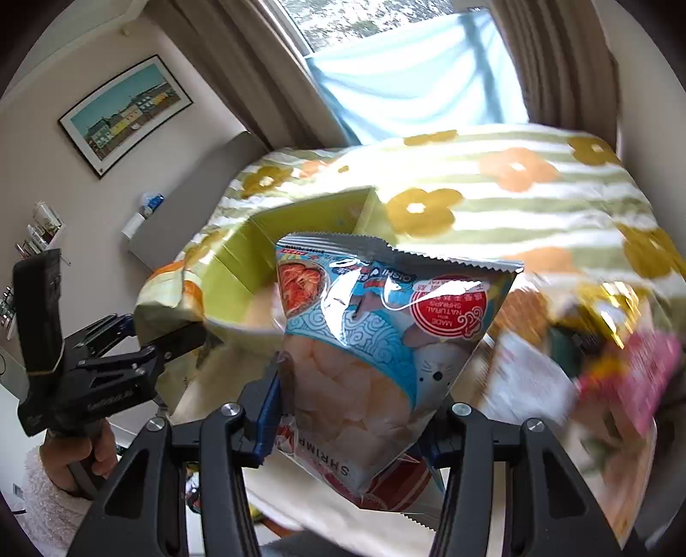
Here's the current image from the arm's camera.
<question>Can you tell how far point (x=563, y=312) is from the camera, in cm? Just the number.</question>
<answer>22.6</answer>
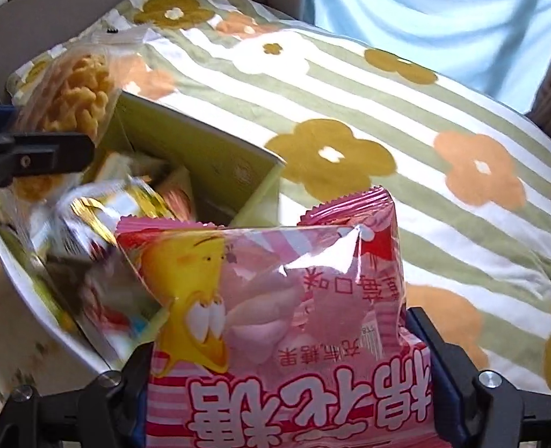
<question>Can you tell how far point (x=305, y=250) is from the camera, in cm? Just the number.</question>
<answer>8.9</answer>
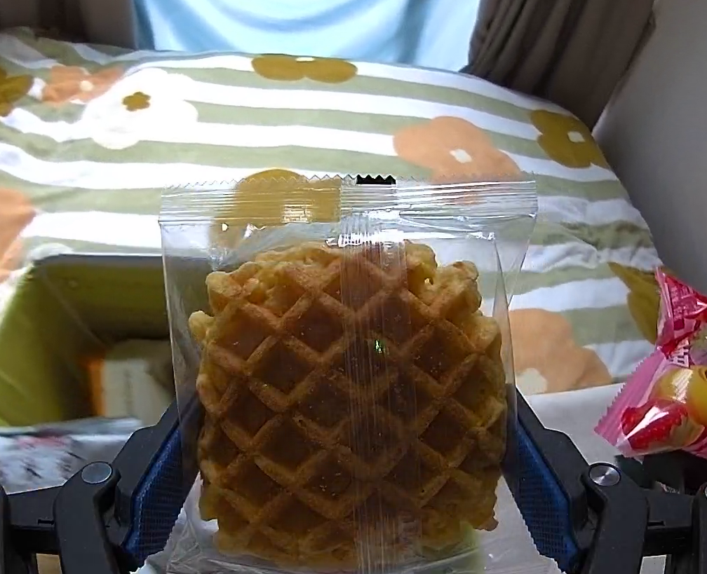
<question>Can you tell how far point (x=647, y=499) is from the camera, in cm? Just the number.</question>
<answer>6.4</answer>
